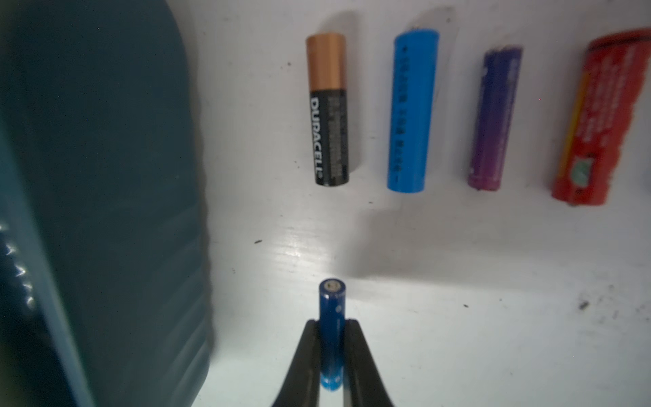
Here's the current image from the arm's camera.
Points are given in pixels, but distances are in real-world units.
What's the distance between the spot at (575, 42) and the spot at (469, 21)?
roughly 3.3 centimetres
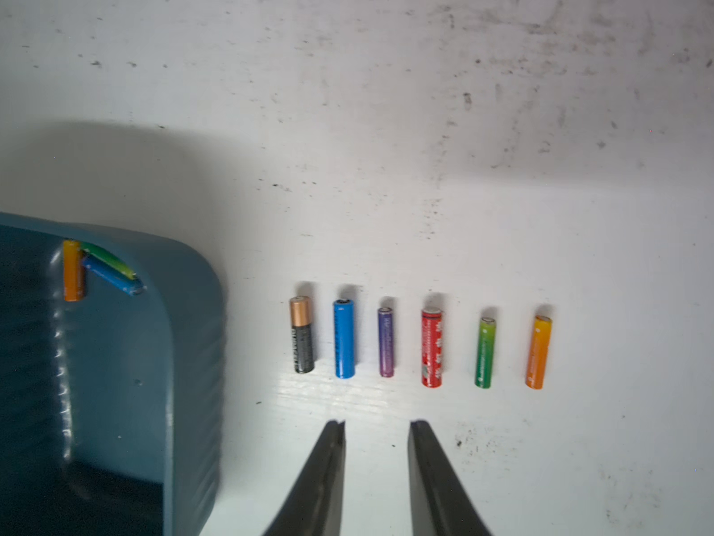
What's the distance between the spot at (443, 434) and the spot at (684, 256)?
roughly 17.9 centimetres
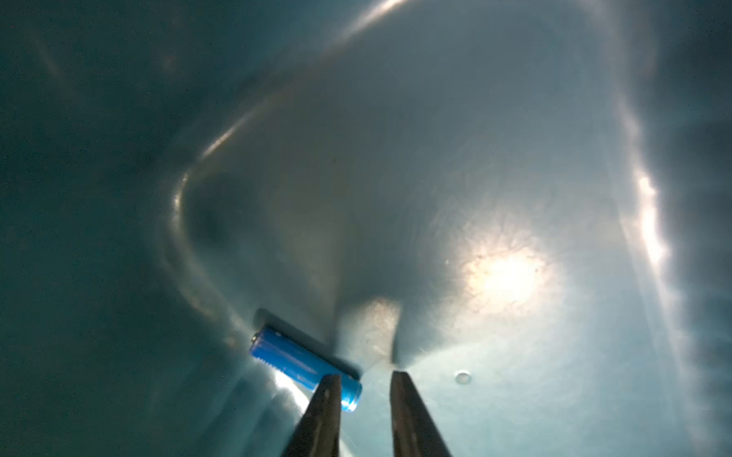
What's the distance between the spot at (276, 72) and the spot at (571, 321)?
roughly 11.0 centimetres
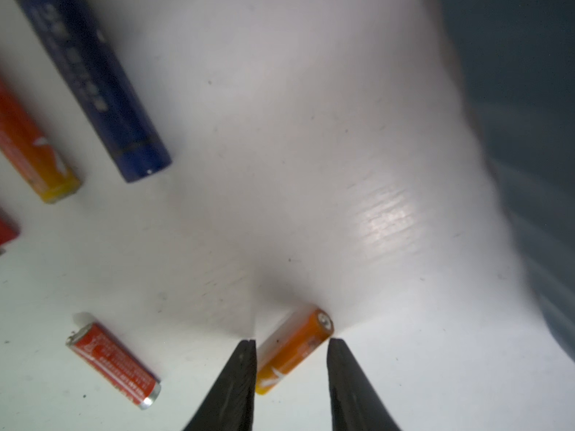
What's the distance between the spot at (493, 187) and the spot at (333, 360)?
roughly 7.4 centimetres
